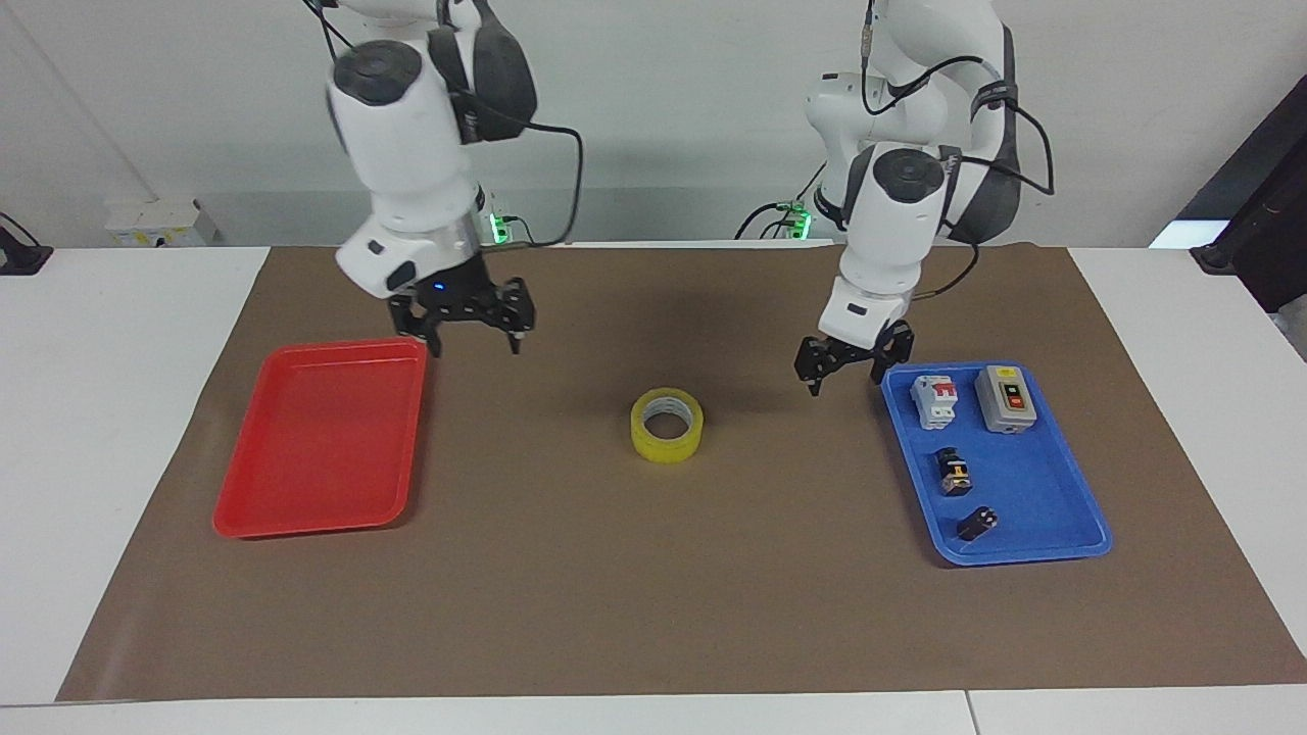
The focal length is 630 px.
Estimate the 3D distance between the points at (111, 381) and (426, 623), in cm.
70.4
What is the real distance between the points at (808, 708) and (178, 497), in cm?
92.8
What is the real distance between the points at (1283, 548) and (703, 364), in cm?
89.2
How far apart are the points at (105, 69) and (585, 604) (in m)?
1.77
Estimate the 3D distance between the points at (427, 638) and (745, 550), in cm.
44.1
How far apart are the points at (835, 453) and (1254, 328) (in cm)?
88.2
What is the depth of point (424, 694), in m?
0.77
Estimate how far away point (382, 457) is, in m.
0.96
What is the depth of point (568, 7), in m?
1.47
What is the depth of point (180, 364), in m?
1.06
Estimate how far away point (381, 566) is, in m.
0.87
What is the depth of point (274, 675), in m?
0.79
